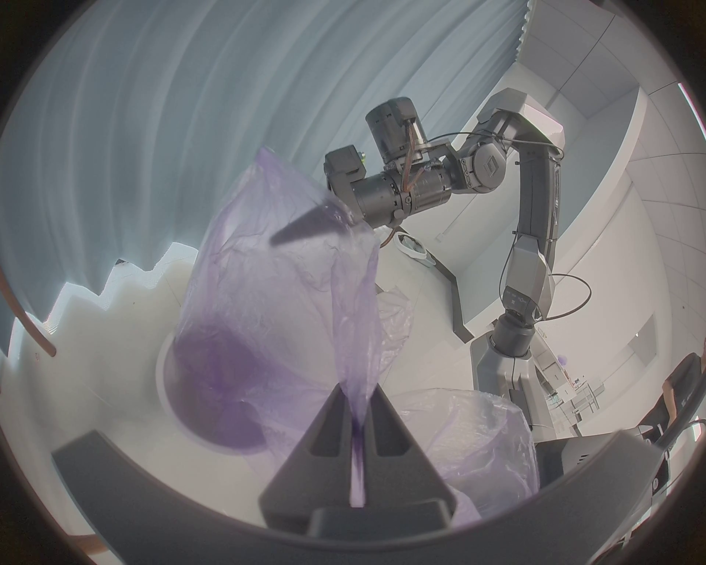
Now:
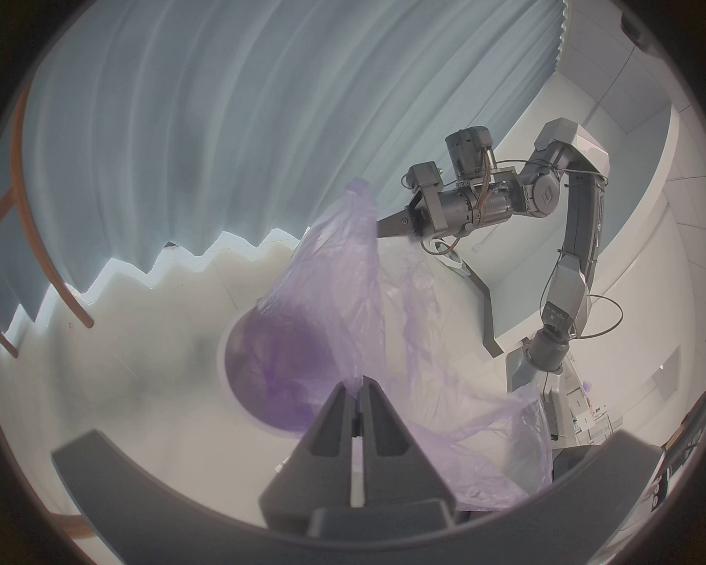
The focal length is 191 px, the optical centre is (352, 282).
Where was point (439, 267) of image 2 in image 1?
[404, 259]
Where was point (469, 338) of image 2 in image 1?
[438, 326]
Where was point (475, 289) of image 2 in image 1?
[442, 278]
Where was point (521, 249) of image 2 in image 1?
[484, 236]
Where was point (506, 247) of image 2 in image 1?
[469, 234]
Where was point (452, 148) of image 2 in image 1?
[373, 127]
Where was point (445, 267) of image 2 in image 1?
[410, 259]
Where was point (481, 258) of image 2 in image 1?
[446, 247]
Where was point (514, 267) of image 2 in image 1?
[478, 253]
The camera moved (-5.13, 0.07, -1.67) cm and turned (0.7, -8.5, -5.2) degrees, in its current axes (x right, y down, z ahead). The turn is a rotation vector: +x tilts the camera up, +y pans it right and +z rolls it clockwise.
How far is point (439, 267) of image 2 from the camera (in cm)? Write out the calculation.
Same point in image 1: (404, 259)
Lens distortion: small
Corrected for the turn = (404, 259) rotated by (-0.7, 8.5, 5.2) degrees = (438, 267)
Parallax in x = 438 - 439 = -1 px, too small to triangulate
Depth ≈ 165.4 cm
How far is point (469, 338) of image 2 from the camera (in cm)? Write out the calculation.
Same point in image 1: (438, 326)
Lens distortion: too large to triangulate
Depth ≈ 113.7 cm
